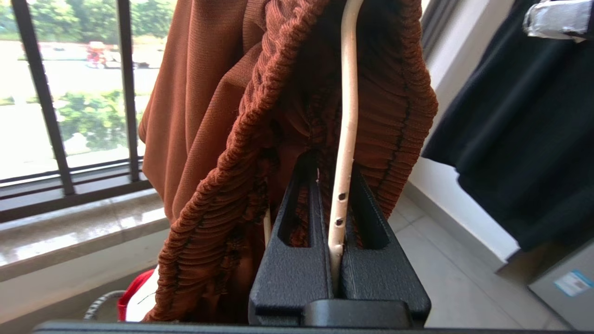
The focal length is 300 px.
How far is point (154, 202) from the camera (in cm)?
79.6
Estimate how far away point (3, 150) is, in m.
0.600
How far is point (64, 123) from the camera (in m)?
0.639
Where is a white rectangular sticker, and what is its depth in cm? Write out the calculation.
Location: (574, 283)
Edges: (568, 272), (579, 293)
Apparent size = √((579 - 568)² + (293 - 272)²) = 24 px
Actual size ≈ 8.0 cm
Distance from the camera = focal length · actual size / apparent size = 300 · 8.0 / 24 = 100.0 cm
